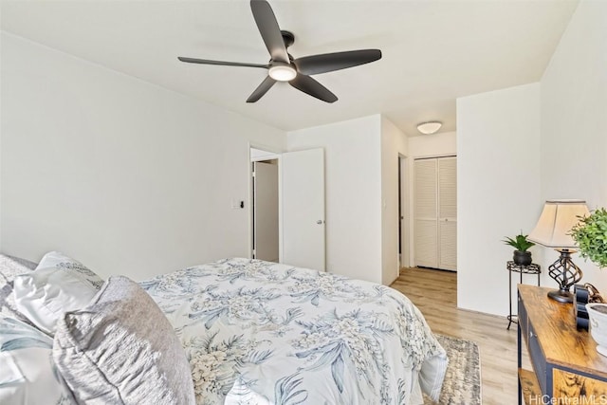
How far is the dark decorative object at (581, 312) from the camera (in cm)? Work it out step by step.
Endpoints: (581, 284), (586, 330)
Actual size ≈ 19.1 cm
Apparent size = √((586 − 581)² + (330 − 284)²) = 46 px
Focal length ≈ 270 px
Distance from the camera = focal length × actual size / apparent size = 270 × 19.1 / 46 = 112.1 cm
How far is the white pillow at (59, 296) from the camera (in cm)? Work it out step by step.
Endpoints: (77, 260), (30, 321)
Actual size ≈ 25.3 cm
Apparent size = √((77 − 30)² + (321 − 260)²) = 77 px
Distance from the camera = focal length × actual size / apparent size = 270 × 25.3 / 77 = 88.7 cm
